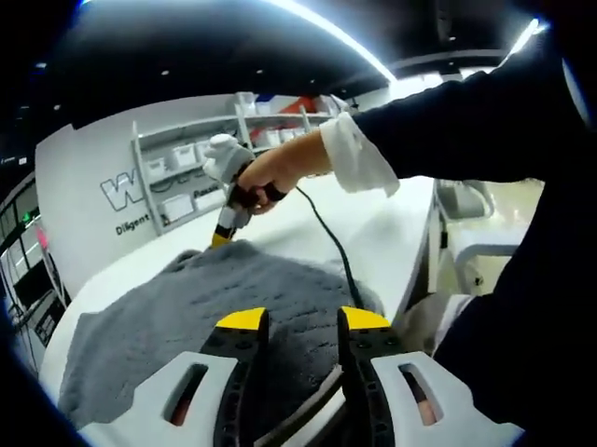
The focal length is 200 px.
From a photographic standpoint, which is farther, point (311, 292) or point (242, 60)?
point (242, 60)

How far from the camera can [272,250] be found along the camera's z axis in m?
0.29

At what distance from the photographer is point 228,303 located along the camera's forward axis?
171mm

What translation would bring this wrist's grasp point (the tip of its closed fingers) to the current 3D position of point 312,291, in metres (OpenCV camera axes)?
(0.011, 0.007, 0.035)

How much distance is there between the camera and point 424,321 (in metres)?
0.20

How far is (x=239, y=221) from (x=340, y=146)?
0.19 meters

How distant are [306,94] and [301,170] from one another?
511.9 centimetres

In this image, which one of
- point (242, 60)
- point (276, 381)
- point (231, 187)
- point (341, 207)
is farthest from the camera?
point (242, 60)

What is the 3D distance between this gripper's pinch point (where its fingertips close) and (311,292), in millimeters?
36

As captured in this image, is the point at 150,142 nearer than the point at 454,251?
No

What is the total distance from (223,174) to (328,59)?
4087 mm

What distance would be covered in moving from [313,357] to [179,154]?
7.911 feet

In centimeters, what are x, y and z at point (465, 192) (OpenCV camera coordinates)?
(93.7, -17.4, 83.7)

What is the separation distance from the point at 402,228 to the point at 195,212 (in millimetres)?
2519

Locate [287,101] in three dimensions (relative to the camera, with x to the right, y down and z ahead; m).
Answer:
(-0.338, -2.858, 4.065)

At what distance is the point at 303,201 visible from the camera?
1.912 ft

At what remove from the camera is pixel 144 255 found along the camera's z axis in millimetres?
569

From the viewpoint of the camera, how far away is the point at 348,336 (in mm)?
79

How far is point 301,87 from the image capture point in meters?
3.78

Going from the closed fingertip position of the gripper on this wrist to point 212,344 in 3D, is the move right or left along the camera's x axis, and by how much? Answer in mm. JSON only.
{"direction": "left", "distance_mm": 37}

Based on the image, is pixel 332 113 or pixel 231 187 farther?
pixel 332 113

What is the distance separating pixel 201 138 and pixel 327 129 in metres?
3.12

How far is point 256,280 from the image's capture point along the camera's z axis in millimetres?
193

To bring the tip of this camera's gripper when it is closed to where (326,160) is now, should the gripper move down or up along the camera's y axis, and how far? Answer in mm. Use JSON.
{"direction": "up", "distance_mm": 134}

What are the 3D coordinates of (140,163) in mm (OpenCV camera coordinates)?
(-1718, -630, 1515)

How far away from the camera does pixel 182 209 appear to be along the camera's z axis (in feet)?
7.10

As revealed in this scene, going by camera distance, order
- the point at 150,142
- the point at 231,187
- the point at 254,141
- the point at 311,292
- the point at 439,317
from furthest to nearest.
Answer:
1. the point at 254,141
2. the point at 150,142
3. the point at 231,187
4. the point at 439,317
5. the point at 311,292
